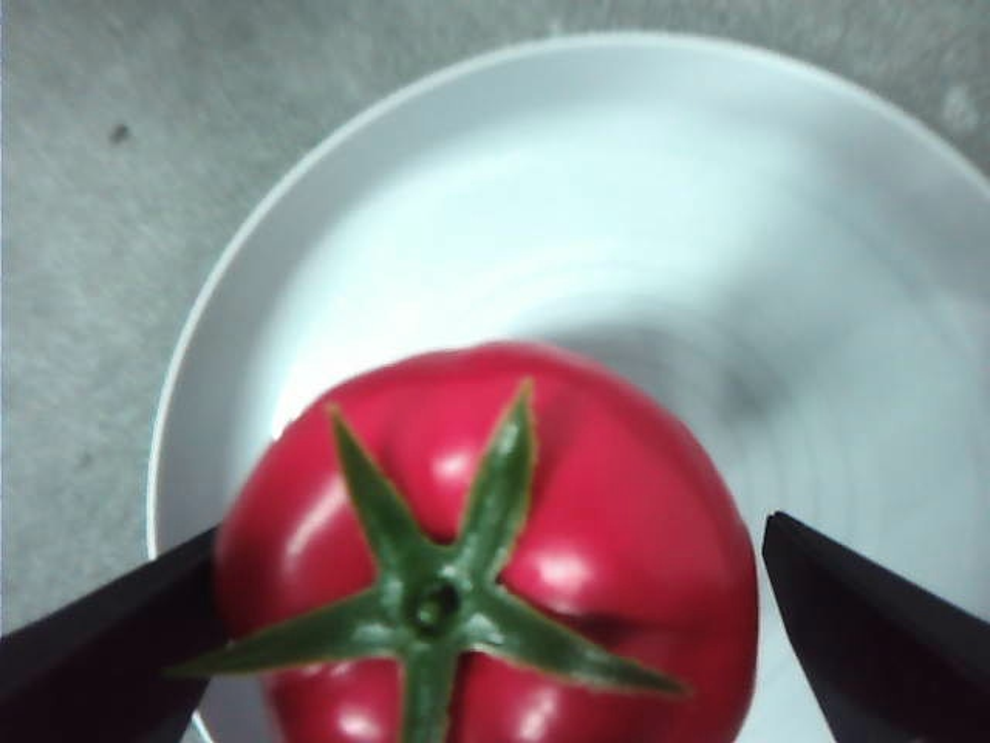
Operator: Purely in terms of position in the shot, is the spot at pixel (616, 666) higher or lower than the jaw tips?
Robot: lower
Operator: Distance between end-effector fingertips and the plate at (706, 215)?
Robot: 7.9 cm
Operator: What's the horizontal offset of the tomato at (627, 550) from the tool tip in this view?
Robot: right 1.3 cm
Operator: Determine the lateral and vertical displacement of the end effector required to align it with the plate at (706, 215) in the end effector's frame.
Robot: right 4.1 cm, then up 4.9 cm
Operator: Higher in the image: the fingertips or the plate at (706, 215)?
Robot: the plate at (706, 215)
